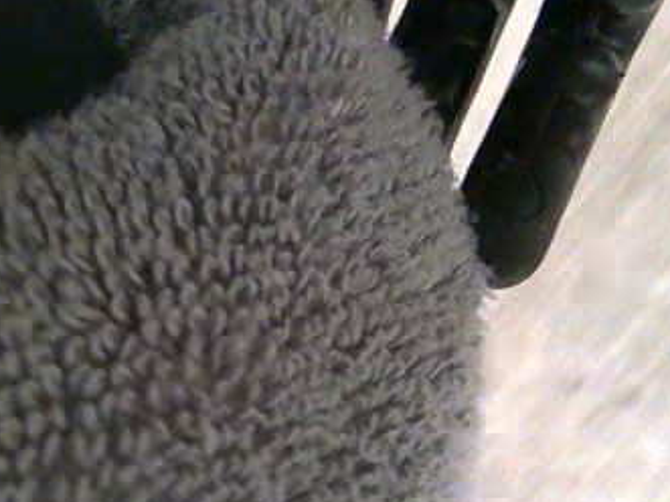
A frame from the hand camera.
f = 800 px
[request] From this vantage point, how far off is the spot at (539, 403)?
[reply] Depth: 666 mm.
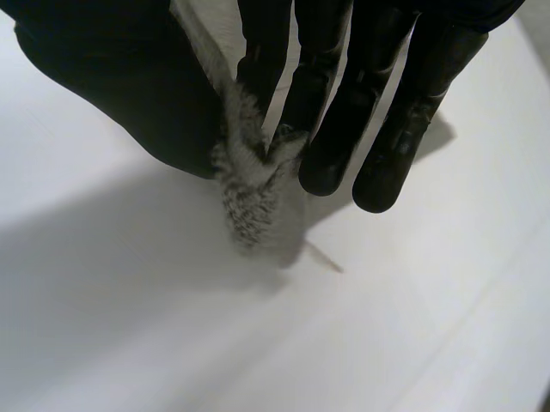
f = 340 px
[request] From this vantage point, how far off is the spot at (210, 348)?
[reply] Depth: 236 mm.
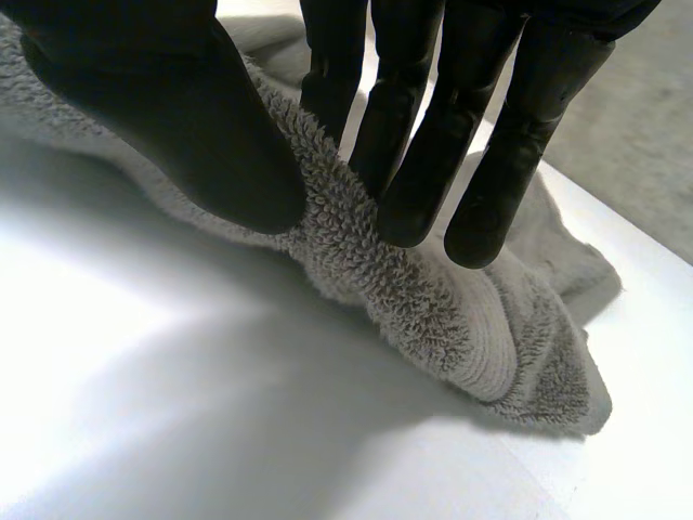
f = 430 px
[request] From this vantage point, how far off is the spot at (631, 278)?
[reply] Depth: 448 mm.
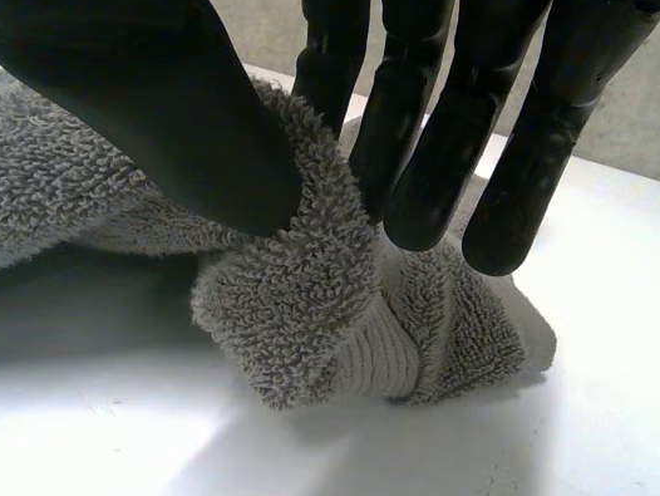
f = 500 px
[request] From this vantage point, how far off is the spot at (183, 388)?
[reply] Depth: 179 mm.
